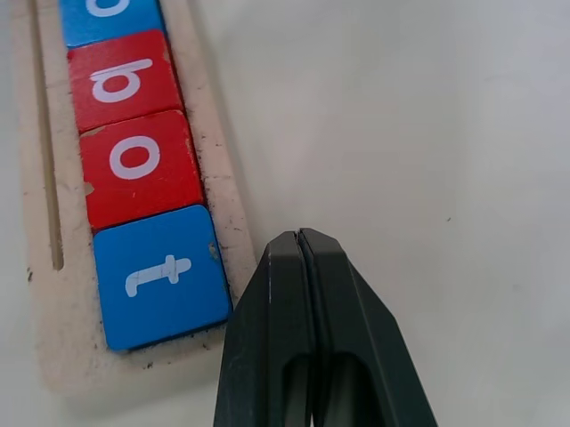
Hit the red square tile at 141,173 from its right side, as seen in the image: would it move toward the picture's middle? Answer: no
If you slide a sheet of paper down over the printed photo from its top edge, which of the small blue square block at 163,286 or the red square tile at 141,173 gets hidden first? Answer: the red square tile
